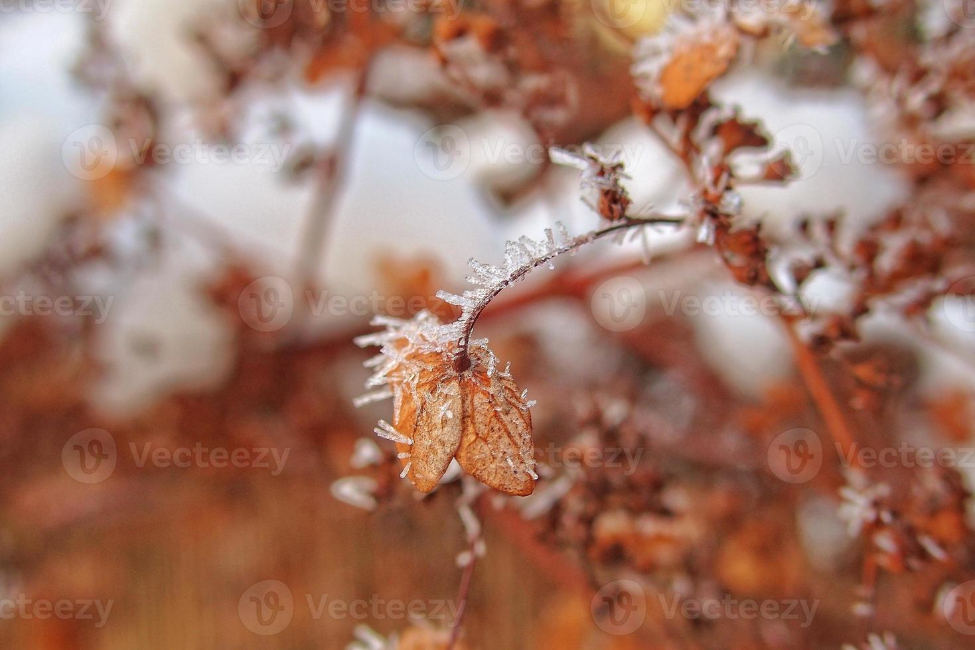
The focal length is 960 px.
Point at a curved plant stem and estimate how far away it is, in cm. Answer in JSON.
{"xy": [542, 261], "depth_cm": 10.6}
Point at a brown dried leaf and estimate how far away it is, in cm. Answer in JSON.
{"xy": [496, 434], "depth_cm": 10.9}
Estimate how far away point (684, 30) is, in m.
0.134
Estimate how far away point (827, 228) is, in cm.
14.9
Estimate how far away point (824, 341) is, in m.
0.139
